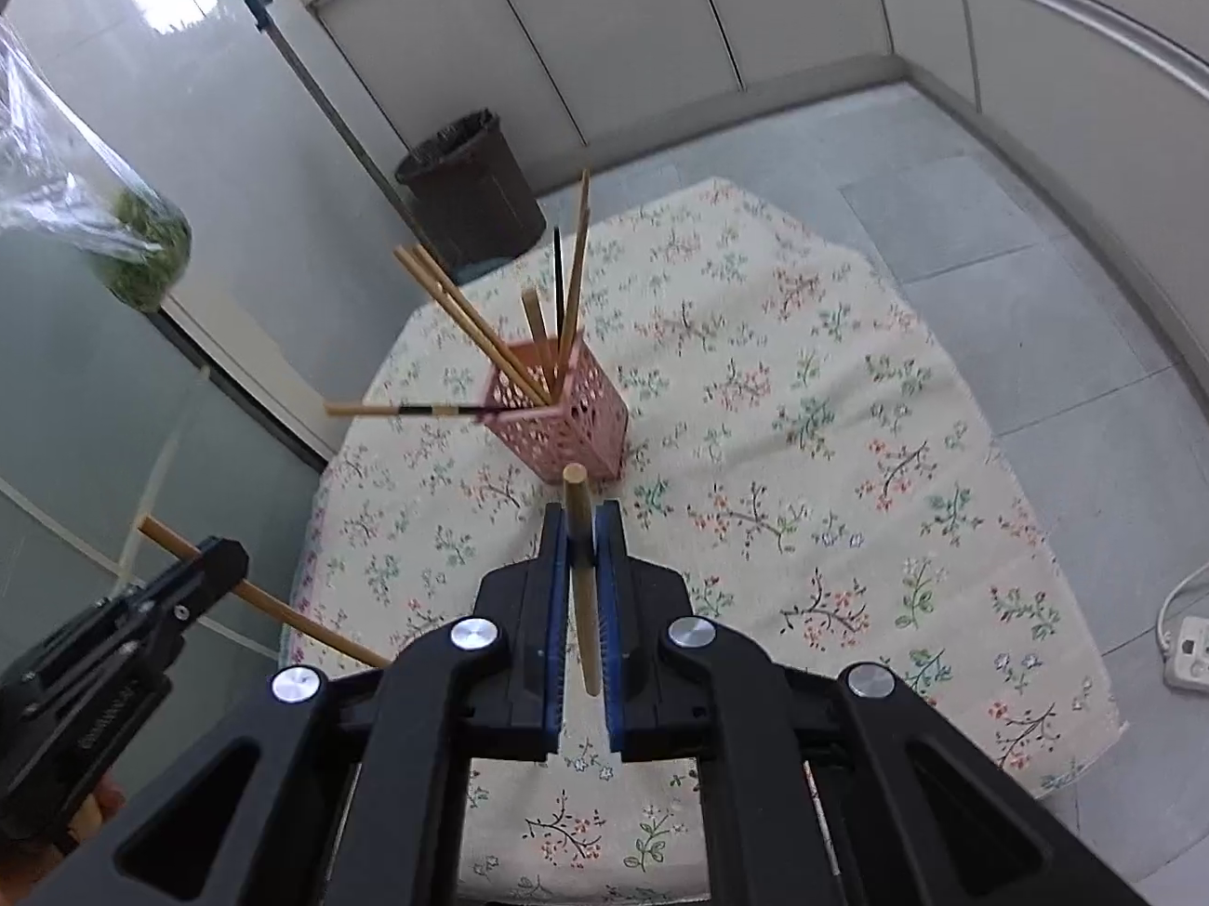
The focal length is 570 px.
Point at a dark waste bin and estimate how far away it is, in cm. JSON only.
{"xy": [476, 205], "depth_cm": 116.8}
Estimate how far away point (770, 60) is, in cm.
114.0
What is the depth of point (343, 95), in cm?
110.3
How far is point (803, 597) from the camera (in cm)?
32.6
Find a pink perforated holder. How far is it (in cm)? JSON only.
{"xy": [584, 427], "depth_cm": 41.3}
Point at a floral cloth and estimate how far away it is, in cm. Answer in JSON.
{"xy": [822, 479], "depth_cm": 37.2}
